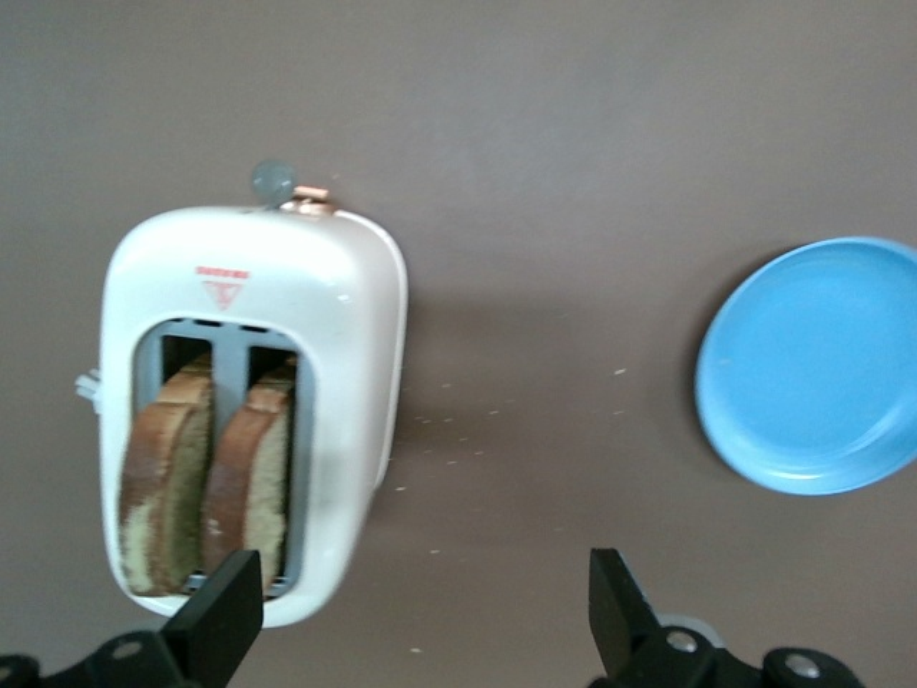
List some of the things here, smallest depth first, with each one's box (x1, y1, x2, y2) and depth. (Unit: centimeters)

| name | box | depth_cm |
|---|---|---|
| bread slice | [119, 355, 213, 596] | 23.4 |
| bread slice | [201, 360, 297, 592] | 23.7 |
| white toaster | [77, 188, 407, 626] | 25.4 |
| blue plate | [695, 238, 917, 494] | 43.2 |

